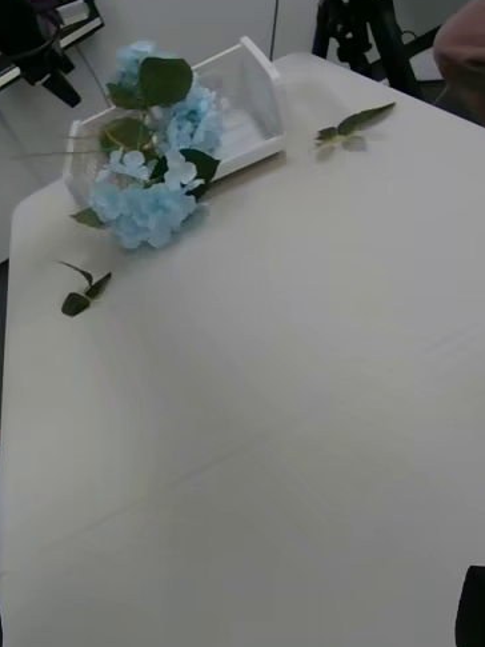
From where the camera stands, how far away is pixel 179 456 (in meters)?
0.504

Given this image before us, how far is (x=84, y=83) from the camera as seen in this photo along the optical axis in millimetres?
2262

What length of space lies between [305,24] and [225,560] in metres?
2.610

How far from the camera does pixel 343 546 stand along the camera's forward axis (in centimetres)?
39.4

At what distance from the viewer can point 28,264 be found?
91.5cm

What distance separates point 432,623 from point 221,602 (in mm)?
150

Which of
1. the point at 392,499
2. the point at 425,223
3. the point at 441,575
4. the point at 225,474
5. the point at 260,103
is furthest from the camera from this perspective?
the point at 260,103

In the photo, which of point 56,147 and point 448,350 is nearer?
point 448,350

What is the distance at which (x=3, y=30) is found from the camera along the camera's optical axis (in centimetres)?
69.2

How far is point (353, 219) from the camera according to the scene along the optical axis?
66.4 cm

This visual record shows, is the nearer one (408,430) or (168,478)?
(408,430)

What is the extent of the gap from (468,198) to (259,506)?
1.388ft

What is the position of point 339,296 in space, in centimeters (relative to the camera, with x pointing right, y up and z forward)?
(10.5, 2.9, 57.9)

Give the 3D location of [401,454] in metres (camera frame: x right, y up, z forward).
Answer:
(0.128, -0.105, 0.428)

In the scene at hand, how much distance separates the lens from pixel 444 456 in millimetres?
415

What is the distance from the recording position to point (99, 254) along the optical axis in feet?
2.774

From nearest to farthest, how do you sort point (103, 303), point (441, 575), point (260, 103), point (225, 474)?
point (441, 575)
point (225, 474)
point (103, 303)
point (260, 103)

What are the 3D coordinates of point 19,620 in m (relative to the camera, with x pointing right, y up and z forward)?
(-0.195, -0.260, 0.443)

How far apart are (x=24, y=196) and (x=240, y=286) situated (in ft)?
7.086

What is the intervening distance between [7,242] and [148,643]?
99.18 inches

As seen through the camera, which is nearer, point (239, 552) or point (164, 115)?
point (239, 552)

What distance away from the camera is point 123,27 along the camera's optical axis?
2.183m

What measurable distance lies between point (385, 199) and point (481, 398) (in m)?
0.317
